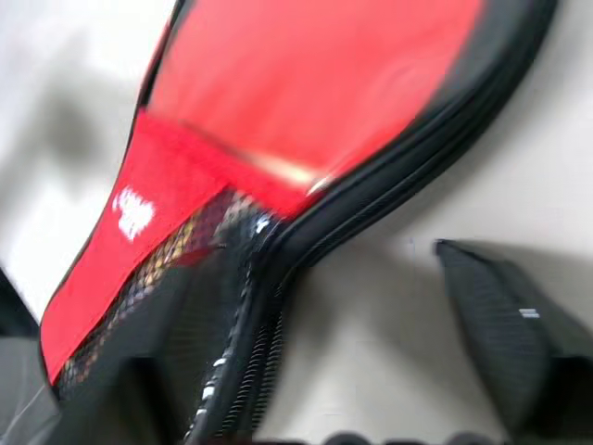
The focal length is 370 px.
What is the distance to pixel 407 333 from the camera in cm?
10.7

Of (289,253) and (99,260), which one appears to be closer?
(289,253)

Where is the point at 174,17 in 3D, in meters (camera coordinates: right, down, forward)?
(-0.067, -0.114, 0.200)

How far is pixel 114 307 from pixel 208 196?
58 millimetres

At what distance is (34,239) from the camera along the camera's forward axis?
0.794 ft

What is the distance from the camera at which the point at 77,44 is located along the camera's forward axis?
30.2cm

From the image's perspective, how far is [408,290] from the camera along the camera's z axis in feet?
0.36

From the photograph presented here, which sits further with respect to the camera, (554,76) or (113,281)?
(113,281)

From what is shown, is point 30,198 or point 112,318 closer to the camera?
point 112,318

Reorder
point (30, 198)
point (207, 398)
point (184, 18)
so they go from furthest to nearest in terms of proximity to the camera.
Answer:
1. point (30, 198)
2. point (184, 18)
3. point (207, 398)

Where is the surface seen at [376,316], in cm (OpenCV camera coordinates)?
(2.5, 2.9, 11.3)

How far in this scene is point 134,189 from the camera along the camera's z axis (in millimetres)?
161

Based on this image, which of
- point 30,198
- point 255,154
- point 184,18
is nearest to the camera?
point 255,154

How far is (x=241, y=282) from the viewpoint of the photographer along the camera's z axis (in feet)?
0.34

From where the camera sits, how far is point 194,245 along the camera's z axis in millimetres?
122

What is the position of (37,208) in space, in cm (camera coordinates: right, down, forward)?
(-18.2, -1.0, 25.4)

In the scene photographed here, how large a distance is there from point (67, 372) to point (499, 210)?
0.565 feet

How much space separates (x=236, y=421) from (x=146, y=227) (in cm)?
8.4

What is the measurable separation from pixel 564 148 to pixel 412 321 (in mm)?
67

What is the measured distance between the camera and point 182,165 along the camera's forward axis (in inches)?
5.92

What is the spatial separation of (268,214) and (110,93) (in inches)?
8.02

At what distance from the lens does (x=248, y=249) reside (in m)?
0.11

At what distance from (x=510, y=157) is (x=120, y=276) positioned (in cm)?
15.0
